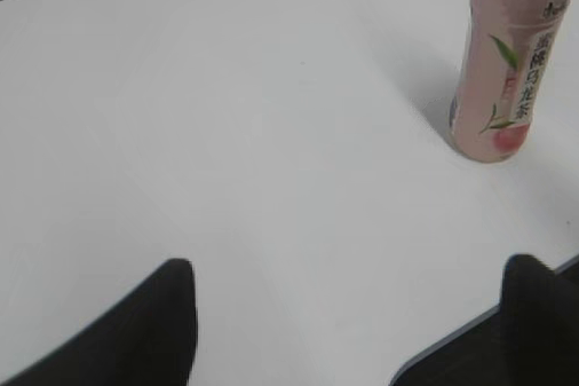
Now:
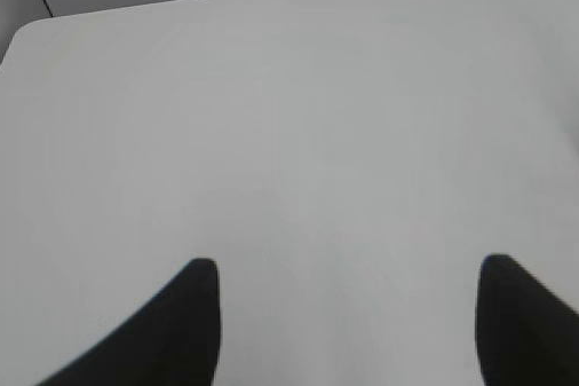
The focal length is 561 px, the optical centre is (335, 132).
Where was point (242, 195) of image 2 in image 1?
[72, 220]
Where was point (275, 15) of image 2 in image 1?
[66, 13]
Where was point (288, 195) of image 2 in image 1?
[126, 206]
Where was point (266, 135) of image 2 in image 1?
[85, 148]
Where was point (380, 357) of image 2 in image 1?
[258, 344]
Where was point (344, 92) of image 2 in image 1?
[165, 82]
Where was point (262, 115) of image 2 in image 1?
[76, 126]
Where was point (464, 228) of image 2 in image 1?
[314, 192]
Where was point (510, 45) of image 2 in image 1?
[322, 2]
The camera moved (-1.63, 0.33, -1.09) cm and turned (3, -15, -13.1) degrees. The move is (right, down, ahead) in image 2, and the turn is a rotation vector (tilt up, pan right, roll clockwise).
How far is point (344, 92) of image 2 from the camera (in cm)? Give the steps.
Match in image 1: (165, 82)
Lens distortion: small
Without the rotation = (165, 82) rotated by (-3, 15, 13.1) degrees = (328, 94)
Disparity in x = 328 - 344 = -16 px
Pixels from centre = 328 - 335 = -7 px
Depth = (focal length · move right - pixels from centre · move ahead) / disparity = (561 · (-1.63) - (-7) · (-1.09)) / (-16) = (-914.43 - 7.63) / (-16) = -922.06 / (-16) = 57.6 cm
